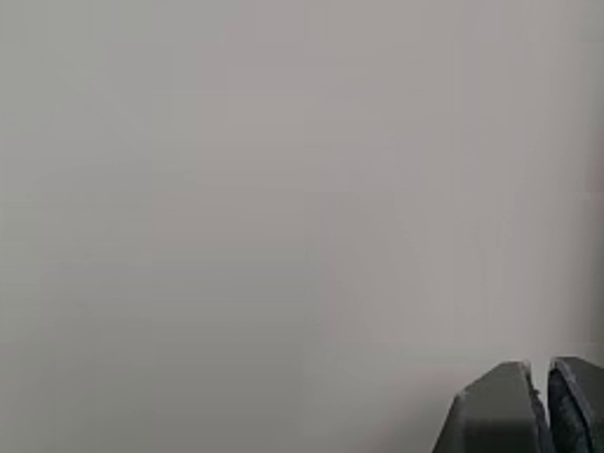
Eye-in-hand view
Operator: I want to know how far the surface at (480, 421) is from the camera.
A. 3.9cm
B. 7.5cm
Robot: B. 7.5cm
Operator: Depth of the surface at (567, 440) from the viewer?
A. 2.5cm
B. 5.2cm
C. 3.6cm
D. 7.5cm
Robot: D. 7.5cm
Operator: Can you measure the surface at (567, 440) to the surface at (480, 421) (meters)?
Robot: 0.008m
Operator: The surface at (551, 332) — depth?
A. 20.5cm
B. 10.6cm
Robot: B. 10.6cm
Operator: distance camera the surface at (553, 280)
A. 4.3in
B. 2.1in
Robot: A. 4.3in
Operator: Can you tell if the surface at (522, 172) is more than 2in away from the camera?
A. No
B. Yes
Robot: B. Yes
